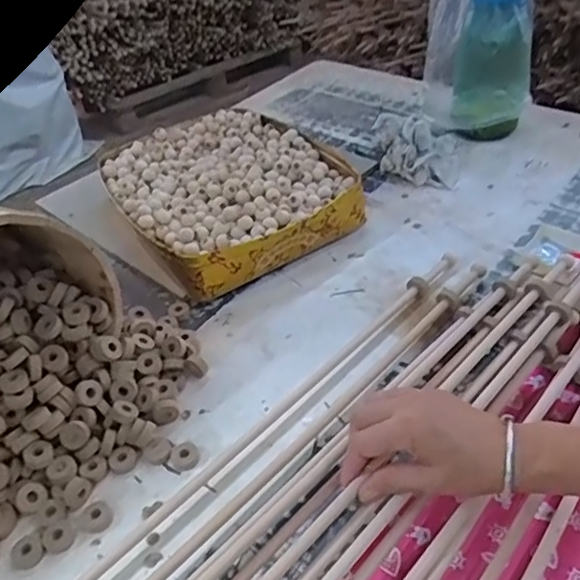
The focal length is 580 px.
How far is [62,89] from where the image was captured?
2138 millimetres

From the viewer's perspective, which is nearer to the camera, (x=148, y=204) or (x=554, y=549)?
(x=554, y=549)

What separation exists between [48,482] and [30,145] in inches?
73.11

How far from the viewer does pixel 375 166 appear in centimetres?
90.4

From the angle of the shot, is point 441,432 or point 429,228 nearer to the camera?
point 441,432

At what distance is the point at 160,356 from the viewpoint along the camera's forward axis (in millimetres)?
611

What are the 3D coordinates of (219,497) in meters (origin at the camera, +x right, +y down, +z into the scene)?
(-0.062, 0.182, 0.510)

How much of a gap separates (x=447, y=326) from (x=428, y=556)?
26.4cm

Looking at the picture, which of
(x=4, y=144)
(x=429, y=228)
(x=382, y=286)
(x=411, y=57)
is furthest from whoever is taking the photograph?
(x=4, y=144)

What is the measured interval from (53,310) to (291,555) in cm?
32.5

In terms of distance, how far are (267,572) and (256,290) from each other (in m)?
0.34

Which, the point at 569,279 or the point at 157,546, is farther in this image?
the point at 569,279

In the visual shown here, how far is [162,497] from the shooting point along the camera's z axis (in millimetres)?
516

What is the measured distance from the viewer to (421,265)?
0.74 m

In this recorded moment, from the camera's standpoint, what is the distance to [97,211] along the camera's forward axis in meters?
0.89

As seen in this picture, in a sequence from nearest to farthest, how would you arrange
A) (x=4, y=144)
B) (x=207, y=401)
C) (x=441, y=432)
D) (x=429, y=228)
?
(x=441, y=432), (x=207, y=401), (x=429, y=228), (x=4, y=144)

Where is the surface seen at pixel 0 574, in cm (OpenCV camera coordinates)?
(-23.7, 23.3, 47.6)

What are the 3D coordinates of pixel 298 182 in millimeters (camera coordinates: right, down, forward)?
(11, -145, 779)

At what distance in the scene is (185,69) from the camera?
2641mm

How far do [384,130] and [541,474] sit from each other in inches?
26.55

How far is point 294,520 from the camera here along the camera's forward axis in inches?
19.01

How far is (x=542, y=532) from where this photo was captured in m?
0.45

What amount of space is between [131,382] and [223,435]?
0.11 m
